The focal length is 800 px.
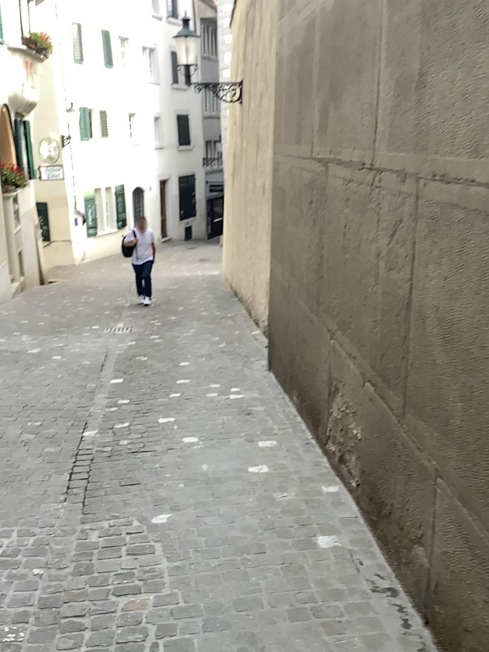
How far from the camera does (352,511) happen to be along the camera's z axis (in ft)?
12.1

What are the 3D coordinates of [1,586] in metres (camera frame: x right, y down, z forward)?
(-0.94, 1.01, 3.04)

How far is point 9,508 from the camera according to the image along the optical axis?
3.83m

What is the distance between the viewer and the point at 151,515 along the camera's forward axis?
12.2 feet

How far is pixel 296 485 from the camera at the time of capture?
4.07 meters

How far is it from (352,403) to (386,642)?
1.37 meters

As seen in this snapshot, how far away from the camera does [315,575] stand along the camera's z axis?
306 cm

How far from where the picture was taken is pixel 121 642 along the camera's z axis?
2.64m

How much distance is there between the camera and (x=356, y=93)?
3.55 meters

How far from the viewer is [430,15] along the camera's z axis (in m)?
2.56

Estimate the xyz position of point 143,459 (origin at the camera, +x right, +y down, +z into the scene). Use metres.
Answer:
(-0.58, 0.77, 4.55)

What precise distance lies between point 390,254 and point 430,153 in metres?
0.58

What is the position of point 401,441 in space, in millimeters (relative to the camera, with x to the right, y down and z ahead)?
(582, 428, 2957)

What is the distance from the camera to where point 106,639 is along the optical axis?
267 cm
